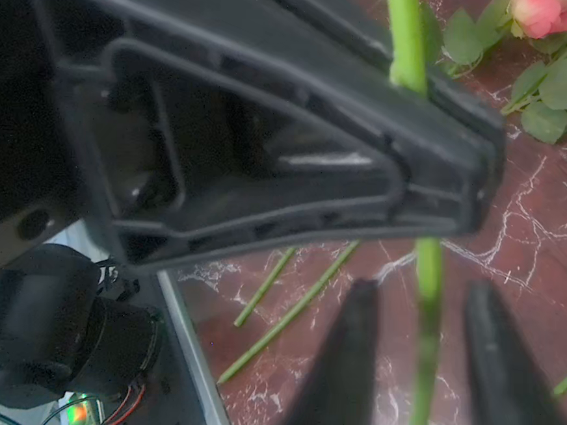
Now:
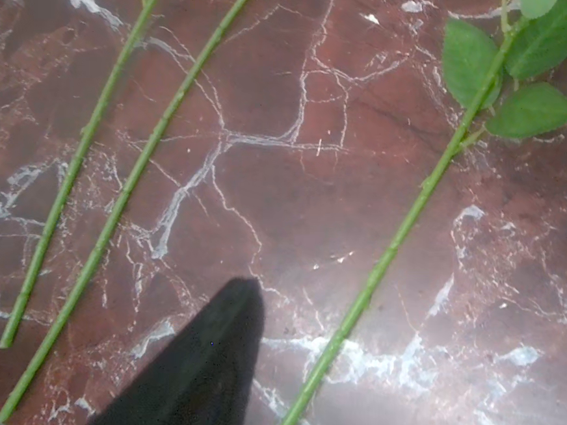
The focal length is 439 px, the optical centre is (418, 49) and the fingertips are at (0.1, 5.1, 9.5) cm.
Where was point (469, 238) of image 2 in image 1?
out of view
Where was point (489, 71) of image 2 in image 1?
out of view
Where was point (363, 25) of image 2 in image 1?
[565, 192]
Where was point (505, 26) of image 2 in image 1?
out of view
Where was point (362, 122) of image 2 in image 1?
[548, 271]
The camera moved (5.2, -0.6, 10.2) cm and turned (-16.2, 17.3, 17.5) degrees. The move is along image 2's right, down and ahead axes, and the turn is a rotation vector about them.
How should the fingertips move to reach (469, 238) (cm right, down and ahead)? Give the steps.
Same point in image 1: out of view, so can't triangulate
Estimated depth ≈ 23.0 cm
Right of the camera ≈ 2.7 cm
Down from the camera ≈ 9.2 cm
Offset = (right, down, depth) - fingertips = (2.7, 9.2, 23.0) - (0.1, 5.1, 9.5) = (2.6, 4.1, 13.5) cm
Between the fingers? no
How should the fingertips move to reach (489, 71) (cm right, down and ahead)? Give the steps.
Same point in image 1: out of view, so can't triangulate
Estimated depth ≈ 23.7 cm
Right of the camera = (x - centre x) · depth / focal length = (489 - 418) · 23.7 / 439 = 3.8 cm
Down from the camera = (y - centre y) · depth / focal length = (71 - 49) · 23.7 / 439 = 1.2 cm
Offset = (right, down, depth) - fingertips = (3.8, 1.2, 23.7) - (0.1, 5.1, 9.5) = (3.7, -3.9, 14.2) cm
Between the fingers? no
